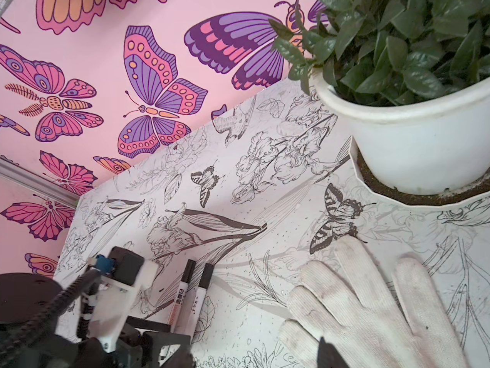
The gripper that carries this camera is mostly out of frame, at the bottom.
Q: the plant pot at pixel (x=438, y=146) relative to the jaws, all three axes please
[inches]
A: Approximately 5.5 inches right, 1.6 inches up and 5.5 inches forward.
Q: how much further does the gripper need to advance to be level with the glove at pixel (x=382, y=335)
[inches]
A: Approximately 4.2 inches.
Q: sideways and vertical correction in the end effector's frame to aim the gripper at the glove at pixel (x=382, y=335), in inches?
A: The alignment correction needed for the glove at pixel (x=382, y=335) in the gripper's own frame is 4.7 inches right and 4.5 inches down.
